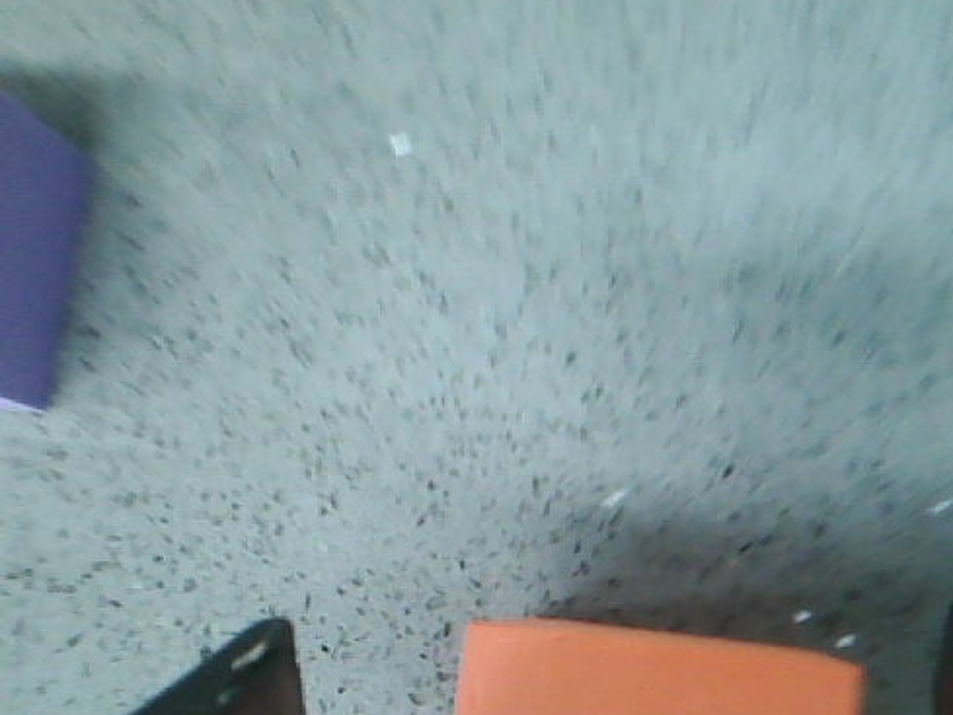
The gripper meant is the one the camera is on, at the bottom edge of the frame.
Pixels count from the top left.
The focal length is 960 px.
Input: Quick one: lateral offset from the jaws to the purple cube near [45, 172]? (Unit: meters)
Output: 0.12 to the left
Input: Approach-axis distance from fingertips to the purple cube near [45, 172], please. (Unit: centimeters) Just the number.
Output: 11
